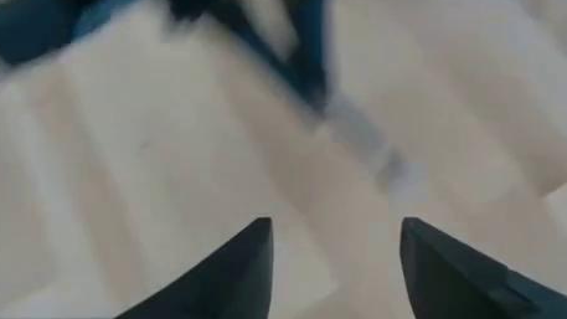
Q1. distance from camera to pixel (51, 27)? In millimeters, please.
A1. Estimated at 141 mm.

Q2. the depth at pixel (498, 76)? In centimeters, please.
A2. Looks like 28.5 cm.

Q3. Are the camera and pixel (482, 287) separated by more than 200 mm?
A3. no

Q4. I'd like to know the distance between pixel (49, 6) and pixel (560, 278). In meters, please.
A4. About 0.292 m.

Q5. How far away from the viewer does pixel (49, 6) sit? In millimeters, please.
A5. About 138 mm from the camera.

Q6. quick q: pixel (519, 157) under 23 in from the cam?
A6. yes

